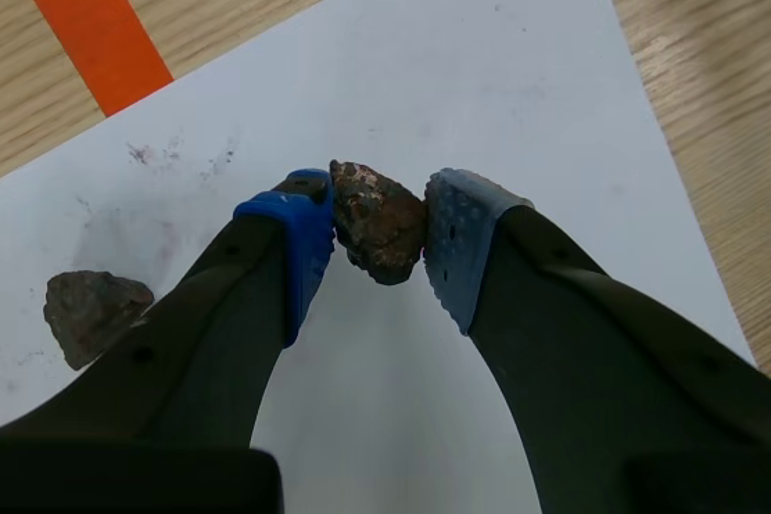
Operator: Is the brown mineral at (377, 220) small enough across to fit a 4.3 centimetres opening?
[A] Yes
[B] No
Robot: A
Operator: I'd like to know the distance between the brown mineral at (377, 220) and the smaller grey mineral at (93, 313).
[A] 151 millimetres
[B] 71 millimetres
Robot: B
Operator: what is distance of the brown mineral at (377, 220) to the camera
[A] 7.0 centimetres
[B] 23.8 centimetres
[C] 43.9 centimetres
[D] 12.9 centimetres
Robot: D
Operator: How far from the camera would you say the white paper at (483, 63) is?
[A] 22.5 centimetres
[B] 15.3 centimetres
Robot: B
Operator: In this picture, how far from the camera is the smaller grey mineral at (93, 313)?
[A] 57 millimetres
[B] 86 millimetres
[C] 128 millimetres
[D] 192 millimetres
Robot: C
